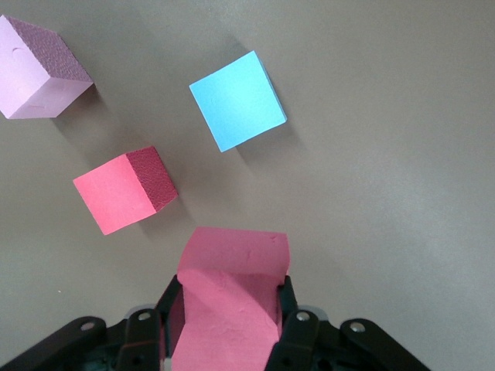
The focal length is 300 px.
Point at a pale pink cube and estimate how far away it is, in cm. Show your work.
Pixel: (43, 77)
Opposite edges: (46, 29), (46, 117)
Size in the image = 117 - 29 = 88 px
Actual size ≈ 8.2 cm
Depth = focal length · actual size / size in the image = 300 · 8.2 / 88 = 28.0 cm
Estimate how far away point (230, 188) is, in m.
0.321
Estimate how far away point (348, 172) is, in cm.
30.1
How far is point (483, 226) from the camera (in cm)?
29.8
